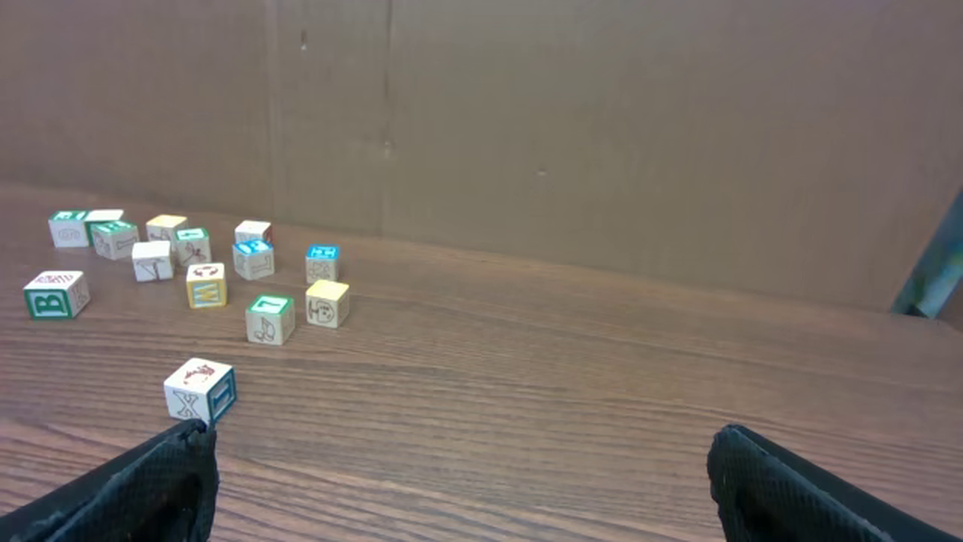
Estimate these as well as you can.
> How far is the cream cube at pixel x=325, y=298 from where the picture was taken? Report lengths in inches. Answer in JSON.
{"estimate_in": 17.1}
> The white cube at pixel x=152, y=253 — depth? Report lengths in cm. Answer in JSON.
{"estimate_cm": 46.9}
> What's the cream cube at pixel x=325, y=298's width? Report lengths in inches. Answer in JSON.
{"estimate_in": 1.5}
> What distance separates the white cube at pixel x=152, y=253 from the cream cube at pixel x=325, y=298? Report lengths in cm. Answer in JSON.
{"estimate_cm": 18.7}
